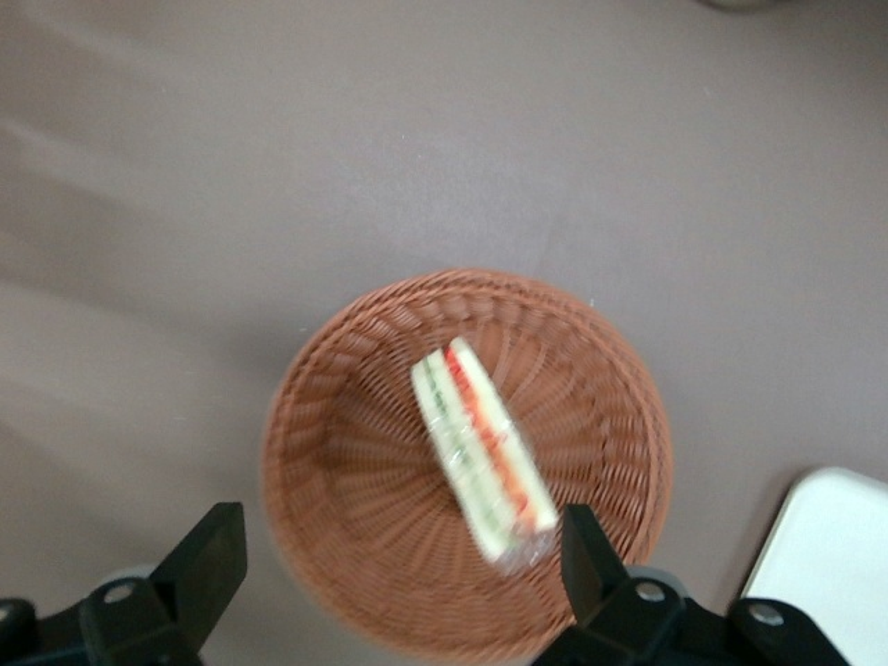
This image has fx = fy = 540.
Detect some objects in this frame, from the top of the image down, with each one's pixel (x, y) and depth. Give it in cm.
- brown wicker basket: [361, 507], 42.9 cm
- wrapped sandwich: [508, 508], 31.6 cm

